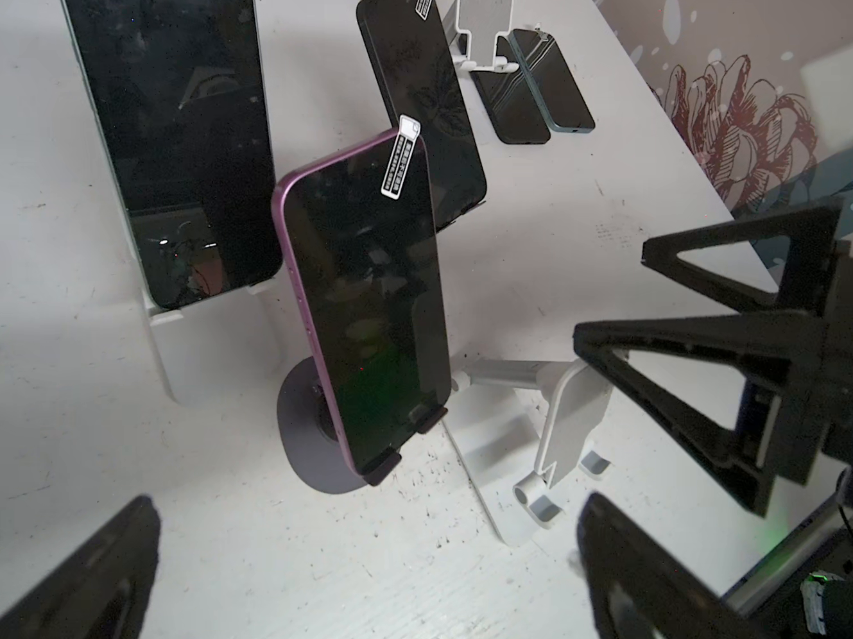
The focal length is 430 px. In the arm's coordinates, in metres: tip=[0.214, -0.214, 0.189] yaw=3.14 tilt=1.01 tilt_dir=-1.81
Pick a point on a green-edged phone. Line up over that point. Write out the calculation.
Green-edged phone: pixel (165, 117)
Going straight down, the gripper lands at: (250, 519)
Offset right in the image: about -0.068 m
Offset up in the image: about 0.140 m
Image right, in the arm's axes = (cos(yaw), sin(yaw)) = (cos(3.14), sin(3.14)) = (-1.000, 0.002)
Image up, in the arm's axes = (-sin(yaw), cos(yaw)) = (-0.002, -1.000)
Move = offset right * image right + offset up * image up = -0.068 * (-1.000, 0.002) + 0.140 * (-0.002, -1.000) = (0.068, -0.140) m
New position = tip + move = (0.214, -0.214) + (0.068, -0.140) = (0.282, -0.354) m
Length of the move = sqrt(0.068^2 + (-0.140)^2) = 0.156 m
Already lined up (within 0.02 m)? 0.156 >= 0.02, so no
